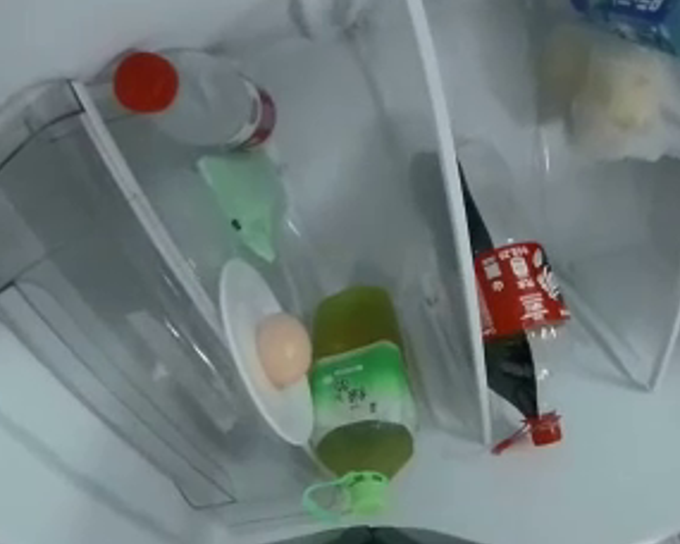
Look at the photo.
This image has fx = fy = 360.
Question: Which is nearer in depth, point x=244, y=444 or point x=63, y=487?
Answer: point x=63, y=487

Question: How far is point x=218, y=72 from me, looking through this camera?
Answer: 242 millimetres

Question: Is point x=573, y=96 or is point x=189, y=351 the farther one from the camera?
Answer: point x=573, y=96

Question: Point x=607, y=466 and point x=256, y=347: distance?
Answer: 337 millimetres

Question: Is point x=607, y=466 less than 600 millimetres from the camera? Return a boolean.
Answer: true

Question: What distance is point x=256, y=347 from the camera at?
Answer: 254 millimetres

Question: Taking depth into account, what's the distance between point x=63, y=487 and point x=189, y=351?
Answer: 146 millimetres

